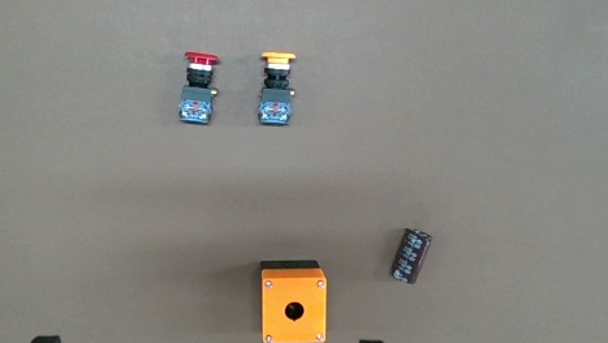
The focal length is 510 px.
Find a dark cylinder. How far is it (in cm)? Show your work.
Location: (410, 254)
Endpoints: (400, 281), (419, 231)
Size in pixels = √((419 - 400)² + (281 - 231)²) = 53 px
True size ≈ 6.5 cm
Depth = focal length · true size / size in pixels = 510 · 6.5 / 53 = 62.5 cm
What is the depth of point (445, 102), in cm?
59.8
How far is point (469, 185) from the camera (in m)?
0.614
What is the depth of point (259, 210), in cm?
61.5
